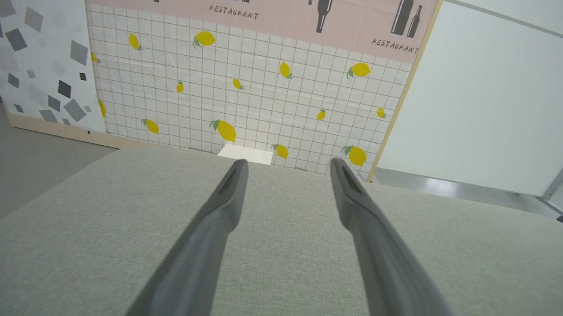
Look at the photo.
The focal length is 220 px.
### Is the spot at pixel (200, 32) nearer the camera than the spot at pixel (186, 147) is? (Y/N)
Y

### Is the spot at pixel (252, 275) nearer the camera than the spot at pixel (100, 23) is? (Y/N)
Y

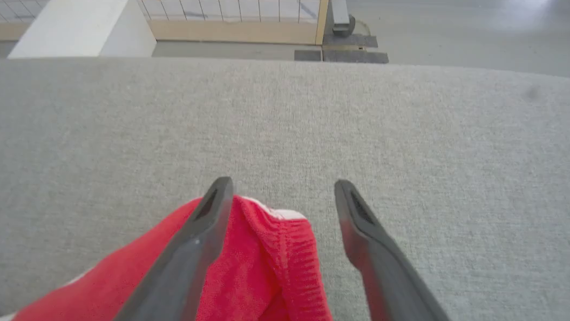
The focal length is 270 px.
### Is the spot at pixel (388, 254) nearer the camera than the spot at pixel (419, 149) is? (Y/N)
Y

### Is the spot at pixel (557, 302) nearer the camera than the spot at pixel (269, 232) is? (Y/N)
N

